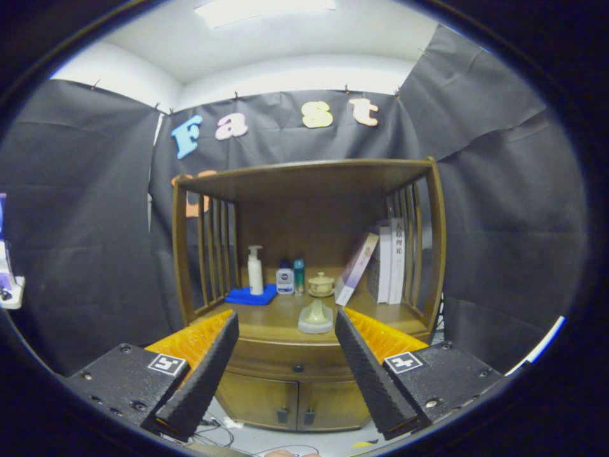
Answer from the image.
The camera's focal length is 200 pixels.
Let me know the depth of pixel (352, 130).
40.4in
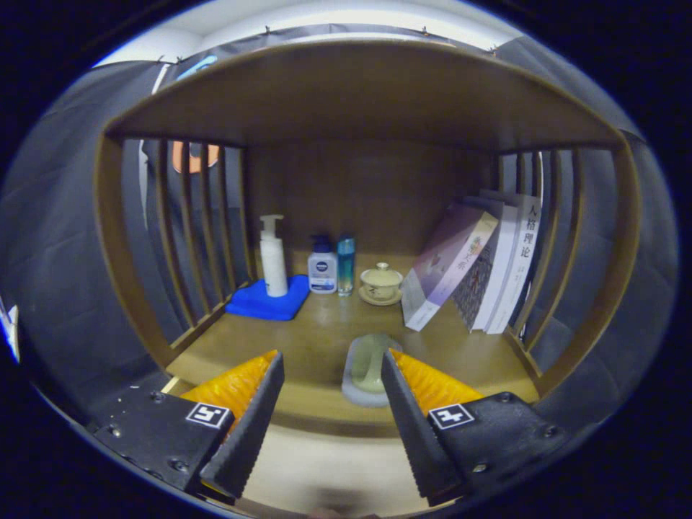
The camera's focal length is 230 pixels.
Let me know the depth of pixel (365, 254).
18.9in
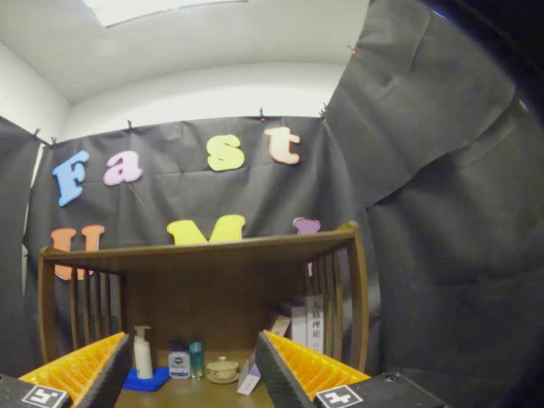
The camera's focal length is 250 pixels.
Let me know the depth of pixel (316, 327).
17.7in
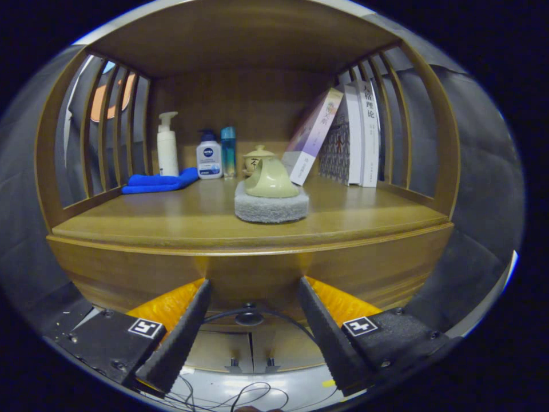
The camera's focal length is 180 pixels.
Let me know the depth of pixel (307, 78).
15.1in
